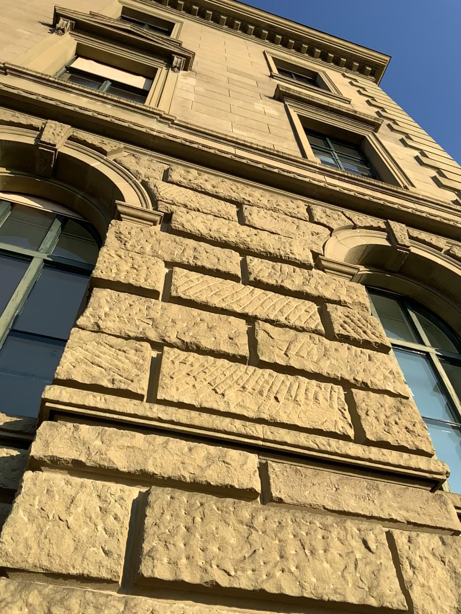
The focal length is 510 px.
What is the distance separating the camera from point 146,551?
2.19 m

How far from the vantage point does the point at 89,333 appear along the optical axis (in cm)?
318

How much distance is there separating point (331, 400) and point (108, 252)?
2.02m

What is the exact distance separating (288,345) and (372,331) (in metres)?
0.85

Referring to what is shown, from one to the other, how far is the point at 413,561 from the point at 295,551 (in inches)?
26.1

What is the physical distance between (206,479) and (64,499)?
27.0 inches

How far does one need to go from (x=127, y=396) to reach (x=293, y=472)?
1.02 meters

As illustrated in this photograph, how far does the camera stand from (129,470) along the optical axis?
2498 mm

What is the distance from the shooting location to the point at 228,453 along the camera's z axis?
2.79 m

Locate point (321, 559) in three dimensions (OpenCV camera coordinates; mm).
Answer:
(434, 1213, 2404)

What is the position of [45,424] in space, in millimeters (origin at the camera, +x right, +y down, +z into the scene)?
(-926, 622, 2574)

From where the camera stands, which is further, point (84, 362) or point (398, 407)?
point (398, 407)

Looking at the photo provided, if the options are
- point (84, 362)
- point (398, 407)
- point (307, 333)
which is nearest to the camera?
point (84, 362)

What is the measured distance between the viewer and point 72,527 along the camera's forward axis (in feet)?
7.21

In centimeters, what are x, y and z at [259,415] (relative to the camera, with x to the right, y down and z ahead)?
(18, 69, 308)

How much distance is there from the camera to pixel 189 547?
88.7 inches

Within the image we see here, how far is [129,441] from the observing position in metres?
2.63

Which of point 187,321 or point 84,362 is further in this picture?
point 187,321

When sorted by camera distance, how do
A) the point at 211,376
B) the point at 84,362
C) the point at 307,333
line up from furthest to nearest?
the point at 307,333, the point at 211,376, the point at 84,362

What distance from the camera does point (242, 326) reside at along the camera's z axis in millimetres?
3730

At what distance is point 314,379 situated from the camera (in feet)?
11.5

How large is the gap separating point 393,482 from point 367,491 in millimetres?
231
